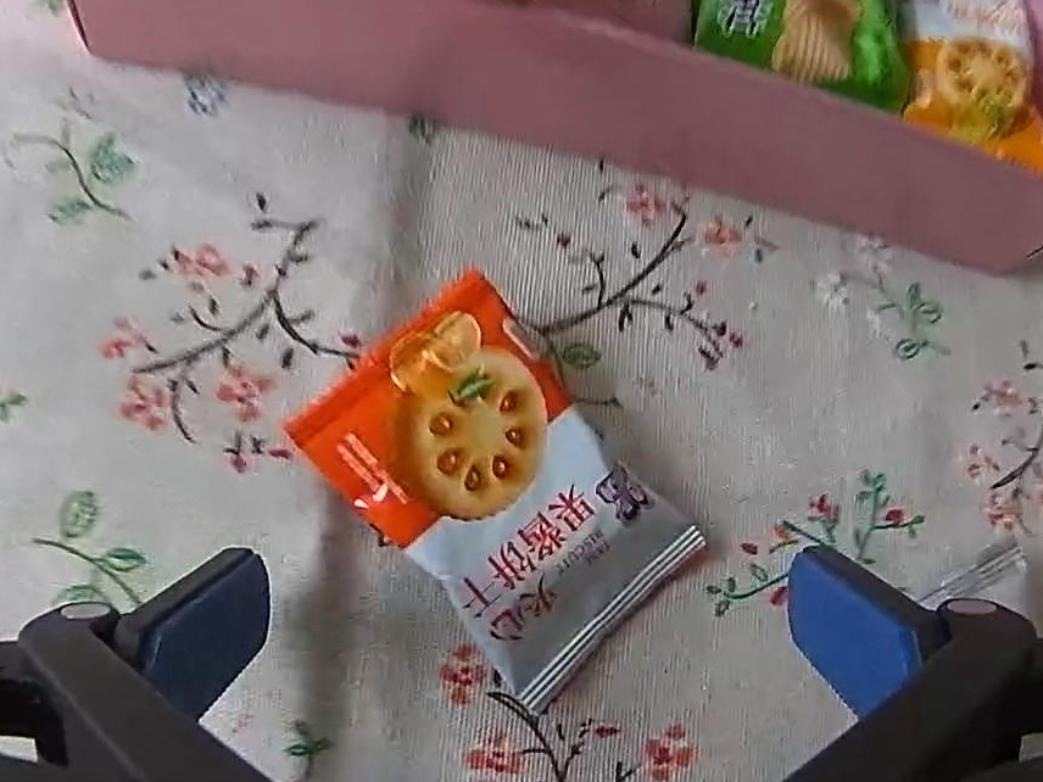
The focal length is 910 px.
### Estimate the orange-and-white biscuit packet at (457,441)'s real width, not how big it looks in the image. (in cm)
roughly 4.1 centimetres

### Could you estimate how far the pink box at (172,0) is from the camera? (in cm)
Maybe 16.5 centimetres.

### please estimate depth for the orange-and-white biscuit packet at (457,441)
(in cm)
That's 16.5 centimetres.

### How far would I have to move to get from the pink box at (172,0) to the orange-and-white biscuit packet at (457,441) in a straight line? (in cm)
Looks like 10.6 centimetres.

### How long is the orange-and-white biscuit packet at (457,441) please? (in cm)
Roughly 7.0 centimetres at its longest.

